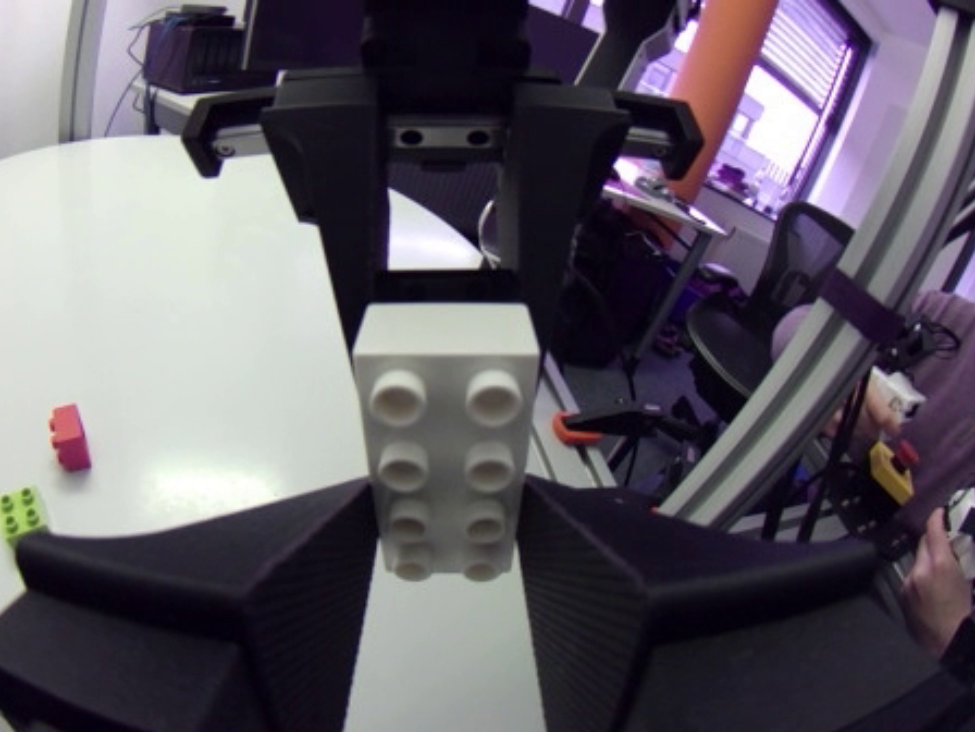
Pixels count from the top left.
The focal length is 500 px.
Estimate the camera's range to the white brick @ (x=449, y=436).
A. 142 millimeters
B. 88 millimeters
B
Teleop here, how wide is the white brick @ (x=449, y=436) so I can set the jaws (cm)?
3.0 centimeters
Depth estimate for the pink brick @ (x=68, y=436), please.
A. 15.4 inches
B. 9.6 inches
B
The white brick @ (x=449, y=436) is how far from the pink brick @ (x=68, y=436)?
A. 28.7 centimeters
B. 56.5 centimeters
A
